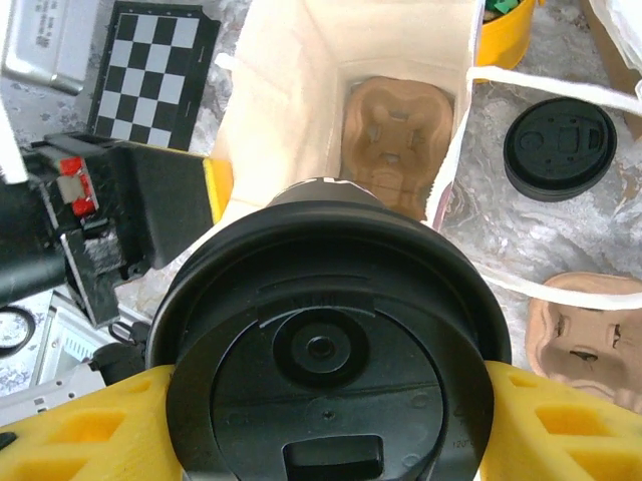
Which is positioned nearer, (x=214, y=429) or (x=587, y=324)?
(x=214, y=429)

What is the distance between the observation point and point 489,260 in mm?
418

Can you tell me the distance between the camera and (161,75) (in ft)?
1.843

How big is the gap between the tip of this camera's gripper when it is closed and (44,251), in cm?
12.4

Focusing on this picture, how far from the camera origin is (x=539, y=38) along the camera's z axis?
1.325 feet

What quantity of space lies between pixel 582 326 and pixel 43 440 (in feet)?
1.357

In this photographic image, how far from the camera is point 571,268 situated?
1.267 ft

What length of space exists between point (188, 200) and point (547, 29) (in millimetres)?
417

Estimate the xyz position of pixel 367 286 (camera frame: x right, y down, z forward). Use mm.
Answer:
(8, 8, 71)

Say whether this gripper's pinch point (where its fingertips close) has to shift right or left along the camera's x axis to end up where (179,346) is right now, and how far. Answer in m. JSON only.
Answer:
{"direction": "left", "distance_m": 0.034}

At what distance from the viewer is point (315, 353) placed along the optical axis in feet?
0.254

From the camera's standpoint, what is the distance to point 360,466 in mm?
85

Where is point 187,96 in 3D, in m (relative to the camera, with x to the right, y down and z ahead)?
(-0.192, -0.205, 0.554)

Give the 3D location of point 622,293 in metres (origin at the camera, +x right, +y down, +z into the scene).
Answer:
(0.245, 0.043, 0.317)

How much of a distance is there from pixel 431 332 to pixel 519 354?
0.389 meters

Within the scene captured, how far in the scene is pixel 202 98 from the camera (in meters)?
0.581

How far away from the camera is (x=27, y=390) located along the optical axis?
1.275 feet

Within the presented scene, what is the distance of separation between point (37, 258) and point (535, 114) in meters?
0.381

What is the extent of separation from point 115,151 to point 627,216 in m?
0.430

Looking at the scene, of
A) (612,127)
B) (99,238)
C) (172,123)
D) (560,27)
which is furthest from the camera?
(172,123)

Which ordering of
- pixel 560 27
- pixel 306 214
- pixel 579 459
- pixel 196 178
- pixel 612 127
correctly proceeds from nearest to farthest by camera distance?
pixel 579 459
pixel 306 214
pixel 196 178
pixel 612 127
pixel 560 27

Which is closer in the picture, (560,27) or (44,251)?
(44,251)

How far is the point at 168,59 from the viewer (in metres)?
0.557

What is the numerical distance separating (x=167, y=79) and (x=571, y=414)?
2.016ft

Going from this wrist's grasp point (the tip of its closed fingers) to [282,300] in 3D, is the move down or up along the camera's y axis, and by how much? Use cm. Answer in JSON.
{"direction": "up", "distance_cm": 2.5}

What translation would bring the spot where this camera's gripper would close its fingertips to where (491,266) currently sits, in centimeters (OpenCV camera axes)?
(17.9, -0.9, 32.3)
